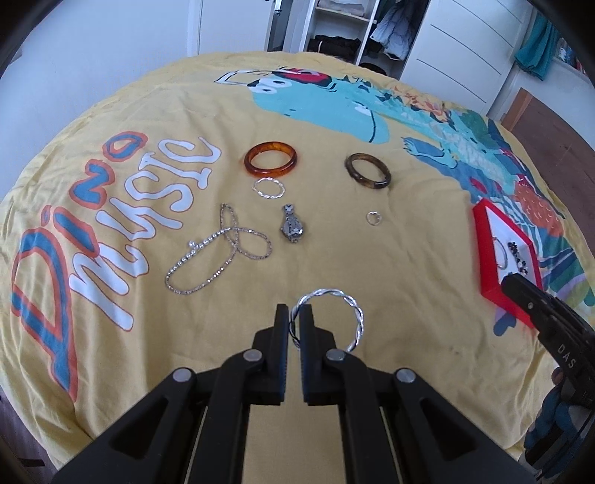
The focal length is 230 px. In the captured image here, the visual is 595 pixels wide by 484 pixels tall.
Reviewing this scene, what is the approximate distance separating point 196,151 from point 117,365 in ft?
0.95

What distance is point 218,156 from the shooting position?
295 millimetres

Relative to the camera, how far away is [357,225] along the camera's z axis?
0.27 meters

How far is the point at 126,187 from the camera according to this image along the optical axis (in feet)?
0.76

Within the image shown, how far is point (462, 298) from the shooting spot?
0.24 m

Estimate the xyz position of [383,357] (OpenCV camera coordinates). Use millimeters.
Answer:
(84, 100, 189)

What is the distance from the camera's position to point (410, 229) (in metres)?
0.29

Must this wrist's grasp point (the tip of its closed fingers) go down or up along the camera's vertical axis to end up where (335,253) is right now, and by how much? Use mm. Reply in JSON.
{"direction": "up", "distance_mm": 32}

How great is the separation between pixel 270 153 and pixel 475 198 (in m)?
0.43

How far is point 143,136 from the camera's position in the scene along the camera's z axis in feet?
0.96

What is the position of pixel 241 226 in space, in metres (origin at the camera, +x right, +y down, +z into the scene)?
(-0.057, -0.026, 0.242)

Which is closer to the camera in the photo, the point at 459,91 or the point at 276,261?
the point at 276,261

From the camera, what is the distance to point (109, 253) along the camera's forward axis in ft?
0.59

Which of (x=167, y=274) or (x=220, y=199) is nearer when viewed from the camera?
(x=167, y=274)

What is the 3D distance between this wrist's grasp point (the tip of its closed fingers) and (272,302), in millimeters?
75

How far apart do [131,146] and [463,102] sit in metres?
1.84

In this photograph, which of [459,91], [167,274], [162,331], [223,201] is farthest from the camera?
[459,91]

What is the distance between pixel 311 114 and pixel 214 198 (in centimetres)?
29.4

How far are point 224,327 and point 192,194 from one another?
0.16 meters

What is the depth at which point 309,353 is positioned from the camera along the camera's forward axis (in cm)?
8.0

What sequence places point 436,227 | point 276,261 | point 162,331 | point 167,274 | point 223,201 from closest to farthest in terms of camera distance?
point 162,331
point 167,274
point 276,261
point 223,201
point 436,227

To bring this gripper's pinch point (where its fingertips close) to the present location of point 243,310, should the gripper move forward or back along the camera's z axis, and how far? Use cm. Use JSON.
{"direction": "forward", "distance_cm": 6.2}

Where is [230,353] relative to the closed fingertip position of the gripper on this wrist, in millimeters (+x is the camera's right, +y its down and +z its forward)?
(-53, 48, 38)

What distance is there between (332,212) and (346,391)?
9.39 inches

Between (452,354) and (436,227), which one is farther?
(436,227)

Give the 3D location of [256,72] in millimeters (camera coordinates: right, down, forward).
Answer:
(-119, -559, 550)

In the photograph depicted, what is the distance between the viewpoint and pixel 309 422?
0.482 feet
